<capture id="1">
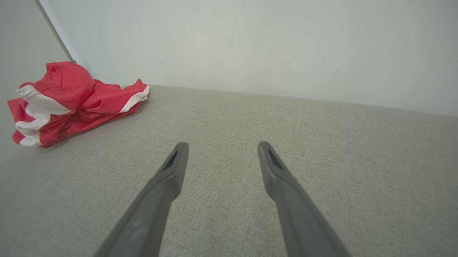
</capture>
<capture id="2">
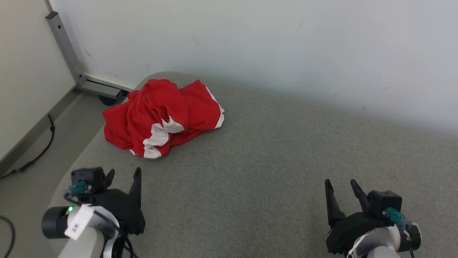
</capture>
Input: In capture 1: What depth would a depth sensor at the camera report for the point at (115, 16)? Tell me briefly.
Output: Roughly 597 mm.
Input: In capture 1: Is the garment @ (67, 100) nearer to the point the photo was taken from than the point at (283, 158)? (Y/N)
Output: N
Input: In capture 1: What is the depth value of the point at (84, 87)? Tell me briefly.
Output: 315 mm or so.
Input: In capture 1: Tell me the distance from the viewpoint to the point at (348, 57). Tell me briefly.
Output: 401 mm, roughly.
